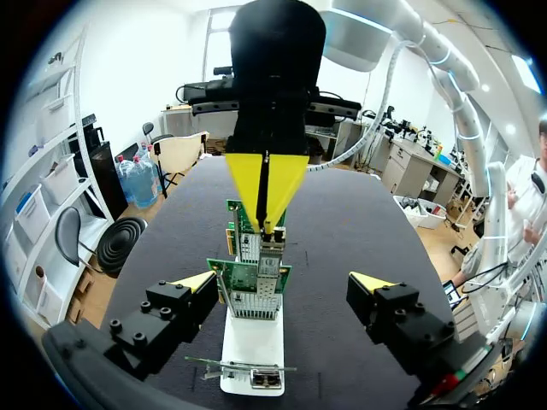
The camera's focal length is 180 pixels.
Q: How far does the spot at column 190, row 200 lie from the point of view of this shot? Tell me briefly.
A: About 40.8 cm from the camera.
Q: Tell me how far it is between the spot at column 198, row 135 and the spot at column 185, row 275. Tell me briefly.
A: Estimated: 122.2 cm.
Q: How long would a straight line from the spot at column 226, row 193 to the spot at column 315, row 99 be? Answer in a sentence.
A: The distance is about 36.7 cm.
